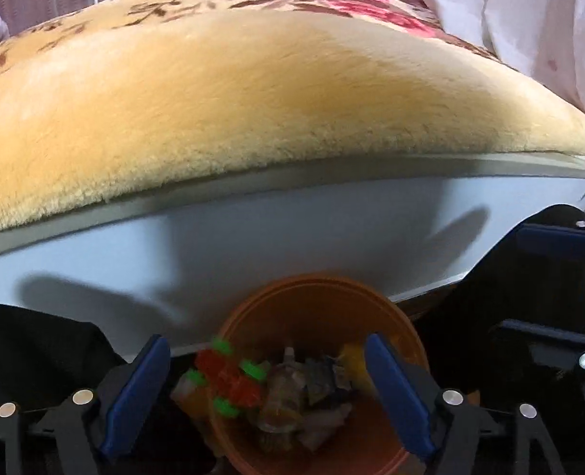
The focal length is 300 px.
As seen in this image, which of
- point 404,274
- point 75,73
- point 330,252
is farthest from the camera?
point 404,274

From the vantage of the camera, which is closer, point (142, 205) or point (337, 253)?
point (142, 205)

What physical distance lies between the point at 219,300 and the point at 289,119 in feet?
0.793

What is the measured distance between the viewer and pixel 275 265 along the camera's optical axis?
292mm

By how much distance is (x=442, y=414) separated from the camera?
2.47 inches

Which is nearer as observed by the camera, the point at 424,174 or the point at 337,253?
the point at 424,174

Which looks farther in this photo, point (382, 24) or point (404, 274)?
point (404, 274)

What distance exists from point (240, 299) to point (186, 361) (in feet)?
0.629

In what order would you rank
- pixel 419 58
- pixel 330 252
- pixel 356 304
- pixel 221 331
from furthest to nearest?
pixel 356 304 > pixel 330 252 > pixel 221 331 > pixel 419 58

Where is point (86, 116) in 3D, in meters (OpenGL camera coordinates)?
(-0.085, 0.054, -0.096)

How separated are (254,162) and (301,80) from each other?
4.4cm

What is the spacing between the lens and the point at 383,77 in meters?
0.131

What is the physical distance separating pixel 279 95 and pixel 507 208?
0.410 metres

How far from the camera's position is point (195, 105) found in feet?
0.358

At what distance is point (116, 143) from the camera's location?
0.337 ft

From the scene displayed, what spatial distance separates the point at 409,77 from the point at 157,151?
13.2 cm

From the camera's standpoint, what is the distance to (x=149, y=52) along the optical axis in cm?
10.9

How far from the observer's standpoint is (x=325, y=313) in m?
0.385

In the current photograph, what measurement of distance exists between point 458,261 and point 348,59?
462 mm

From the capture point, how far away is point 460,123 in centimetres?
15.6

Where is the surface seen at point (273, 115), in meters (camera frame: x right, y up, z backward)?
(-0.008, 0.053, -0.121)

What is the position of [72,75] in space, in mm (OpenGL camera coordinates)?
(-103, 83, -98)

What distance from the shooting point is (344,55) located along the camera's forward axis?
127 millimetres
